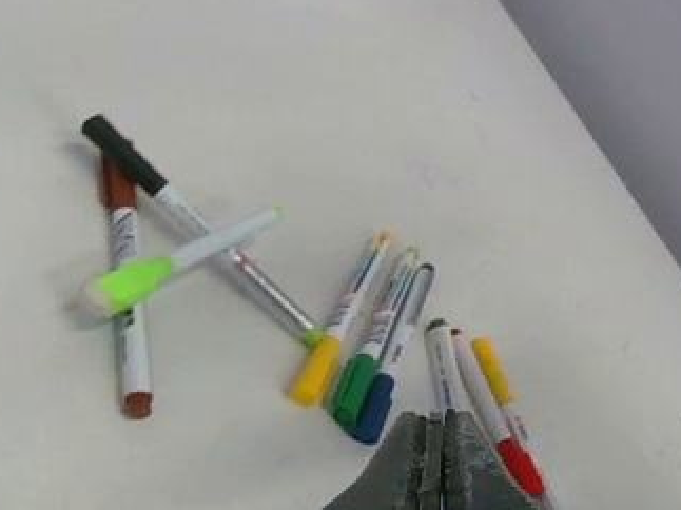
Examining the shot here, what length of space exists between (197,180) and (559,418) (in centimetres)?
25.1

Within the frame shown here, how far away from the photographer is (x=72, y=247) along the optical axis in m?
0.36

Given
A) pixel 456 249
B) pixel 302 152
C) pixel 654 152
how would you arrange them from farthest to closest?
pixel 654 152, pixel 456 249, pixel 302 152

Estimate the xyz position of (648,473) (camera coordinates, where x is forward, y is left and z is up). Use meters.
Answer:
(0.504, -0.198, -0.140)

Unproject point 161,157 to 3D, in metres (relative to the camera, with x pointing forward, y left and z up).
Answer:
(0.426, 0.087, 0.047)

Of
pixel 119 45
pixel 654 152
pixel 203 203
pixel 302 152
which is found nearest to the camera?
pixel 203 203

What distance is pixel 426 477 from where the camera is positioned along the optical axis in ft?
0.34

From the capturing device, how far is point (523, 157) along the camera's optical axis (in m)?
0.67

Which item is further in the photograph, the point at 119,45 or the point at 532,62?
the point at 532,62

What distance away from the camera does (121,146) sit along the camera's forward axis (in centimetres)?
38.3

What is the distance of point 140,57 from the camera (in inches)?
18.25

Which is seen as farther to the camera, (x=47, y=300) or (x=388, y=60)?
(x=388, y=60)

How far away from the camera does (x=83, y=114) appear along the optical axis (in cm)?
41.4

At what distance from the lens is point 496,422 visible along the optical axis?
0.44 metres

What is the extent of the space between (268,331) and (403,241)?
13.5 cm

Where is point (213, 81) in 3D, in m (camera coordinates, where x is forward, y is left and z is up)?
(0.489, 0.070, 0.097)

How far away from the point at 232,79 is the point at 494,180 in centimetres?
21.4

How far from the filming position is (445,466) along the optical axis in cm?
11.0

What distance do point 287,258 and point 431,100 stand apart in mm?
248

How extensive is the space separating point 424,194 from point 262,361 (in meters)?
0.21

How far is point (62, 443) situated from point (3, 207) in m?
0.11

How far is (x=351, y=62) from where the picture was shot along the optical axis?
59.3 cm

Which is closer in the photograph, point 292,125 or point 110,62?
point 110,62
